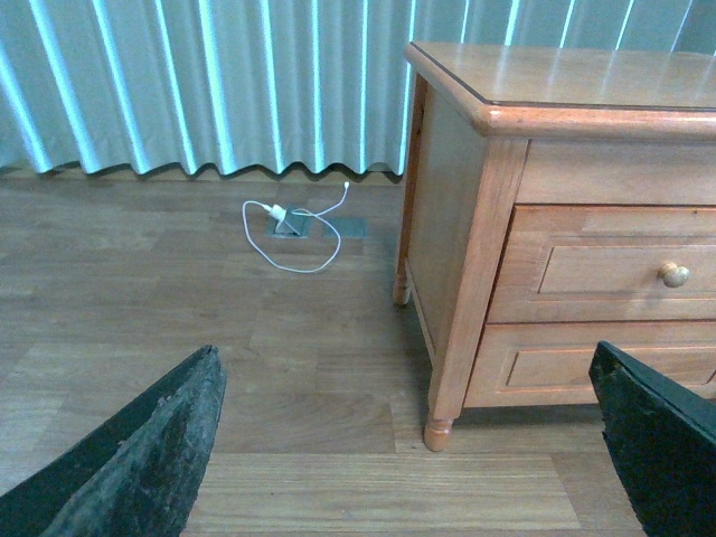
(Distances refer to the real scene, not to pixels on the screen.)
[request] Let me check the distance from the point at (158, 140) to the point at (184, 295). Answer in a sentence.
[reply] The real-world distance between the point at (158, 140) and the point at (184, 295) is approximately 2.3 ft.
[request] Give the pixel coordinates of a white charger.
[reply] (276, 210)
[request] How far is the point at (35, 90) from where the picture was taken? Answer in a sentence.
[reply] The distance between the lens and the point at (35, 90) is 4.3 ft.
